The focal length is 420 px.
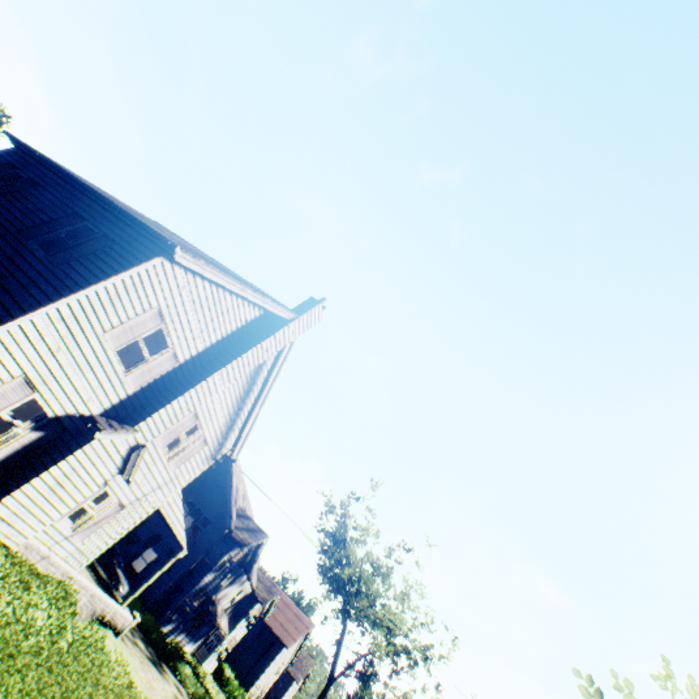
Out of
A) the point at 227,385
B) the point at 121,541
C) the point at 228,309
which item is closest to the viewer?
the point at 228,309

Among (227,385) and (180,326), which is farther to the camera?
(227,385)

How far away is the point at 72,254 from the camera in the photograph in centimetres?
1098

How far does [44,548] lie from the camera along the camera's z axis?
13.2 metres

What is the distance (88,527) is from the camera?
14.3 metres

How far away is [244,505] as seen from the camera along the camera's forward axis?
38.5 metres

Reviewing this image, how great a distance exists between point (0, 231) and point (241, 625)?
41664 mm

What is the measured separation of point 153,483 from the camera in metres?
15.8

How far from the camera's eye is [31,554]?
1284 centimetres

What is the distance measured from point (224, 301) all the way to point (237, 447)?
294 inches

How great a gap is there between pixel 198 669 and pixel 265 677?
19855 millimetres

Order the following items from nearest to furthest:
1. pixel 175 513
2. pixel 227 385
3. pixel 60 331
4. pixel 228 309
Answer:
pixel 60 331 < pixel 228 309 < pixel 227 385 < pixel 175 513

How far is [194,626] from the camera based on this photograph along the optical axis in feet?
115

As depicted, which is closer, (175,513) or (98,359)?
(98,359)

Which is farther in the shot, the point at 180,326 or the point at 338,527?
the point at 338,527

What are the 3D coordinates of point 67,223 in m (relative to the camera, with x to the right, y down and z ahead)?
(-8.23, -3.68, 12.03)

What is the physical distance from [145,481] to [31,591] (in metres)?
4.14

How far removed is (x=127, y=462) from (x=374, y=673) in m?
34.8

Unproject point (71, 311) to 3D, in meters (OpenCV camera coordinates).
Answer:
(-6.73, -0.95, 10.05)

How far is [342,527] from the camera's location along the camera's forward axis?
40.2m

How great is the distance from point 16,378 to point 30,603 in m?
6.89

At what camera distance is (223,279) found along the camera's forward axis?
41.8 feet

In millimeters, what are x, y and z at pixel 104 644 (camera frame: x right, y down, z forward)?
(-9533, 11430, 16664)
